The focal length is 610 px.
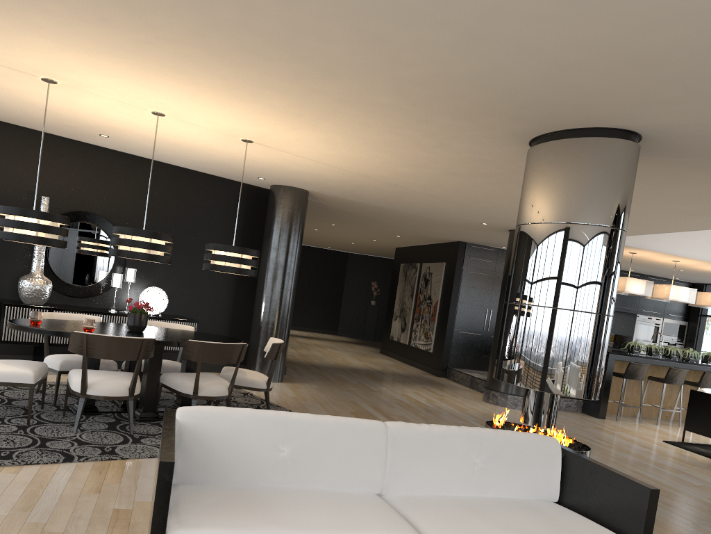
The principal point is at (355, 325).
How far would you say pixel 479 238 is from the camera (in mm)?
11231

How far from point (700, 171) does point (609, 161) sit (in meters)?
1.26

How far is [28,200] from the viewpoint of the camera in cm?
707

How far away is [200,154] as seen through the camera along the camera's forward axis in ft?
23.2

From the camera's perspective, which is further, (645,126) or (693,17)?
(645,126)

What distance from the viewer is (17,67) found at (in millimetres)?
4697

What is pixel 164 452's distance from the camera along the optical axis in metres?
2.11

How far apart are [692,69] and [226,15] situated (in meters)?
2.41

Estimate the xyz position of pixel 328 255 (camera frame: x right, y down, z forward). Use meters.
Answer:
(-0.86, -2.27, 19.80)

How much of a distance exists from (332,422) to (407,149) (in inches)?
134

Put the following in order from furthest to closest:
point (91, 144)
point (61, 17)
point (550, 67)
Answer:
1. point (91, 144)
2. point (61, 17)
3. point (550, 67)

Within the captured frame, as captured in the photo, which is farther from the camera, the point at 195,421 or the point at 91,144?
the point at 91,144

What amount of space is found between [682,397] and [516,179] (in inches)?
270

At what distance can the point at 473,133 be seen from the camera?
15.5 ft

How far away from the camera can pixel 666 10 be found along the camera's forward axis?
2.56m

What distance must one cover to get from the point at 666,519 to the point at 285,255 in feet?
18.5

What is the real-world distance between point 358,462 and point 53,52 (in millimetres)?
3564

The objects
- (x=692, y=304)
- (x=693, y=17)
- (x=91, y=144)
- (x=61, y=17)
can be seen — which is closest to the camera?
(x=693, y=17)

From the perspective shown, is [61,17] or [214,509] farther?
[61,17]

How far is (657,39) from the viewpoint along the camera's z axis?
2.83m

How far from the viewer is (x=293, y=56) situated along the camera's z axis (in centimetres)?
367

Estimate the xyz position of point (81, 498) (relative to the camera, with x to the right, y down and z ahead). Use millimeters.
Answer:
(-1576, 990, 3527)

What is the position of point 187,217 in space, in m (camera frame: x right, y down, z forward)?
(-2.26, -1.46, 8.27)
